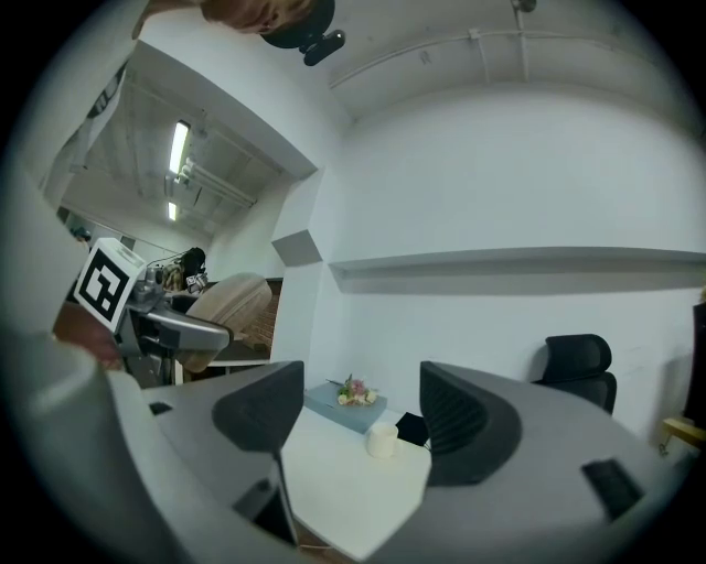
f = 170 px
* **pixel (340, 243) distance to camera:** 947 millimeters
* **spatial distance pixel (340, 243) to pixel (263, 149):** 870 millimeters
* **larger camera distance pixel (510, 333) or pixel (341, 299):** pixel (341, 299)
* **dist pixel (255, 256) to pixel (280, 271):** 717 millimeters
* **estimated 3D distance, pixel (399, 133) to pixel (341, 299):** 1243 millimeters
* **pixel (255, 256) camera distance:** 1743 millimeters
* **more distant of pixel (280, 271) / pixel (399, 133):** pixel (280, 271)
* **estimated depth of pixel (263, 149):** 864 millimeters
